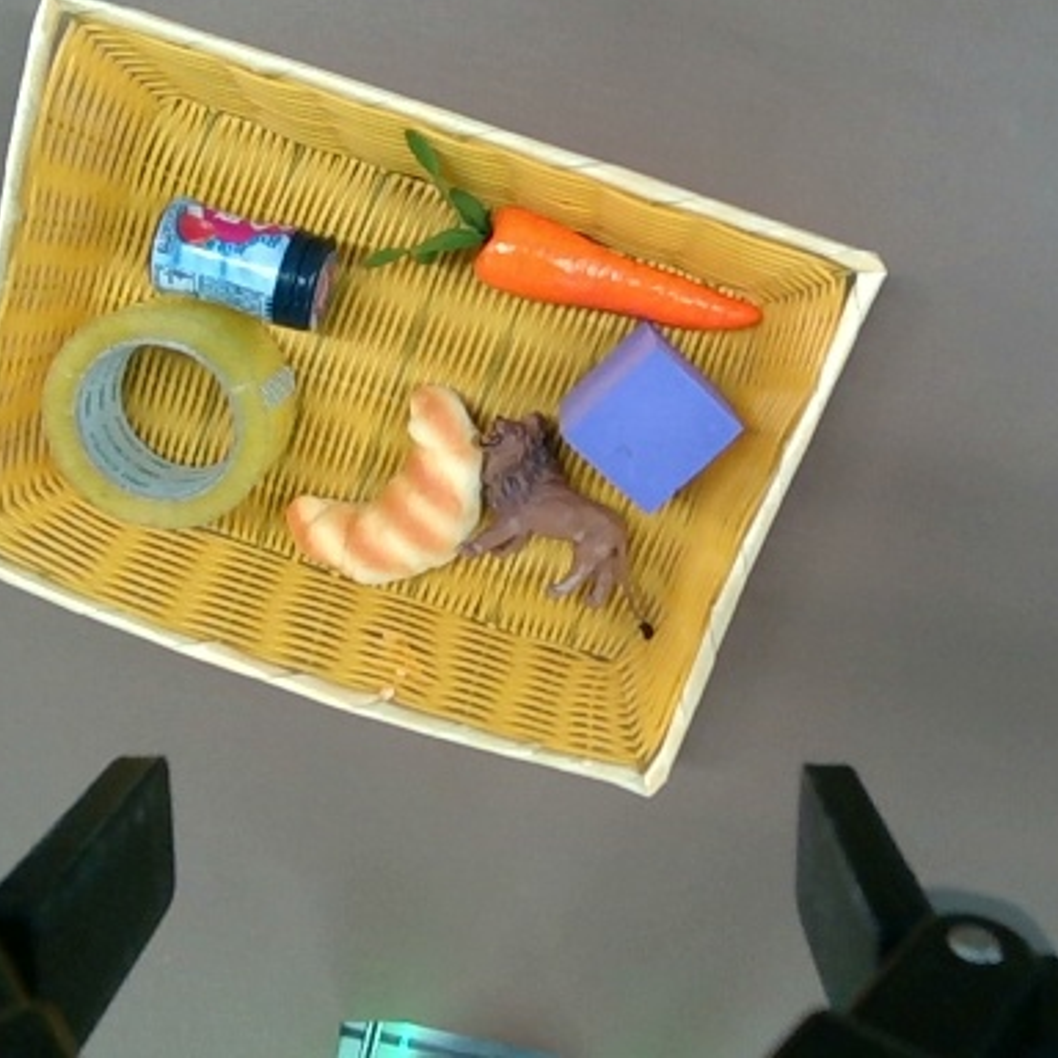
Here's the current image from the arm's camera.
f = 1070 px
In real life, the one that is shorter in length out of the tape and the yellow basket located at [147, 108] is the tape.
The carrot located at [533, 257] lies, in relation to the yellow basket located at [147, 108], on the right side of it in the image.
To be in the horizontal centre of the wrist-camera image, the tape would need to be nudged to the right.
